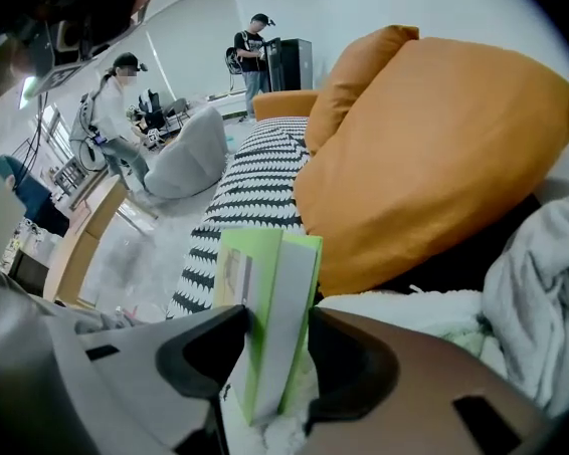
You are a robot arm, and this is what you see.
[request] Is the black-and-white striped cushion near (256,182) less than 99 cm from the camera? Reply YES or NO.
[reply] YES
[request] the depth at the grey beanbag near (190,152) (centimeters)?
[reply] It's about 79.6 cm away.
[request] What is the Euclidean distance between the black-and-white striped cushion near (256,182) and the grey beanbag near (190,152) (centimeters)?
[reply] My estimate is 67.2 cm.
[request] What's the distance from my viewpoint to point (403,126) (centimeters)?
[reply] The camera is 13.6 cm from point (403,126).
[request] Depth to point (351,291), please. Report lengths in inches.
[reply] Roughly 7.4 in.
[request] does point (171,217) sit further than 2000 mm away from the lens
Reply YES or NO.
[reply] NO
